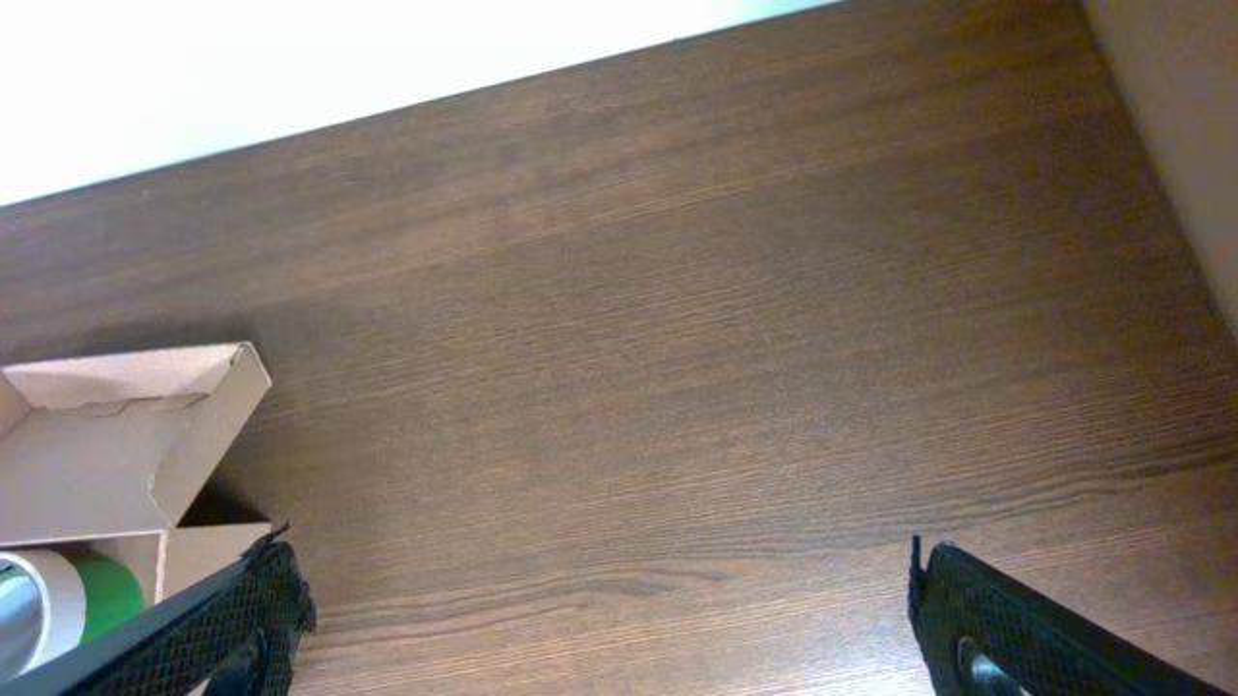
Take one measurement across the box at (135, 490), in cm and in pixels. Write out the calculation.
Physical size ≈ 16.5 cm
Endpoints: (135, 354), (135, 577)
Apparent size = 577 - 354 = 223 px
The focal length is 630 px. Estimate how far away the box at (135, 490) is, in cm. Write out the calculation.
Depth = focal length · physical size / apparent size = 630 · 16.5 / 223 = 46.6 cm
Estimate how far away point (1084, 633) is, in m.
0.066
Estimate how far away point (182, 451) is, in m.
0.386
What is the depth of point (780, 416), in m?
0.448
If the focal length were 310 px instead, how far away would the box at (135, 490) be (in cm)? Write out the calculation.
Depth = focal length · physical size / apparent size = 310 · 16.5 / 223 = 22.9 cm
